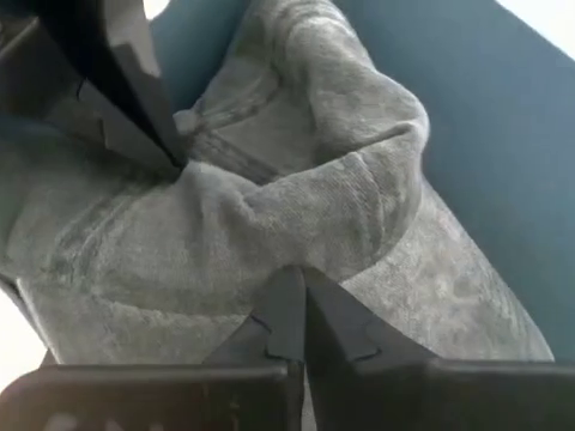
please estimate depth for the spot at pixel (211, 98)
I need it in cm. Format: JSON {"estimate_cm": 17.5}
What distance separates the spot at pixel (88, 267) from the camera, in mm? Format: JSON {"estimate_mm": 114}
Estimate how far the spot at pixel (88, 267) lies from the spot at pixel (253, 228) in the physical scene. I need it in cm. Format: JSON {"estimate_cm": 5.2}
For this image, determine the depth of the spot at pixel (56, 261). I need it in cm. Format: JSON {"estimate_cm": 11.4}
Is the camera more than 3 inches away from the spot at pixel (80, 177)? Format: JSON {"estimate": true}
